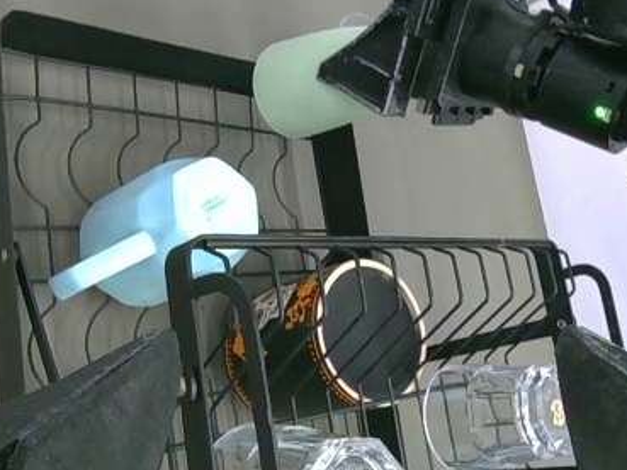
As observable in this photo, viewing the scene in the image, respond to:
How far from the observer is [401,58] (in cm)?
40.5

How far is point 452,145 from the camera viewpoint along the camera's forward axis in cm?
80.8

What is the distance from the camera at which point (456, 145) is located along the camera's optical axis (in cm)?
81.3

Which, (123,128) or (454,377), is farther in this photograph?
(123,128)

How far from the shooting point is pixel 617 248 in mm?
874

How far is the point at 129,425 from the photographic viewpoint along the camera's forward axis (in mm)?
120

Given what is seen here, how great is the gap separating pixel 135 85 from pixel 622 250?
2.186 feet

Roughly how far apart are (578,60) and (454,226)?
1.374ft

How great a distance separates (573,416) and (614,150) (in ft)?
0.909

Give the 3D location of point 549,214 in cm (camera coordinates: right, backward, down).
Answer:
(34.4, -94.5, -3.0)

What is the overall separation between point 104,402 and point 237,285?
0.412 feet

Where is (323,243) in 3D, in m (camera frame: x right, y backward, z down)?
(0.005, -0.291, 0.004)

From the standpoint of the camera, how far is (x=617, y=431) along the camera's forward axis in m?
0.107

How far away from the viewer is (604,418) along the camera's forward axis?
114mm

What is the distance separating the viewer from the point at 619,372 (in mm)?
108

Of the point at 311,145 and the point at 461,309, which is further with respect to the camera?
the point at 461,309

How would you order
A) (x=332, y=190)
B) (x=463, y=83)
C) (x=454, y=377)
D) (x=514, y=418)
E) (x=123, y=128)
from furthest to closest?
1. (x=332, y=190)
2. (x=123, y=128)
3. (x=463, y=83)
4. (x=454, y=377)
5. (x=514, y=418)

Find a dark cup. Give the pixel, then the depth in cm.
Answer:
[354,341], 43.5 cm
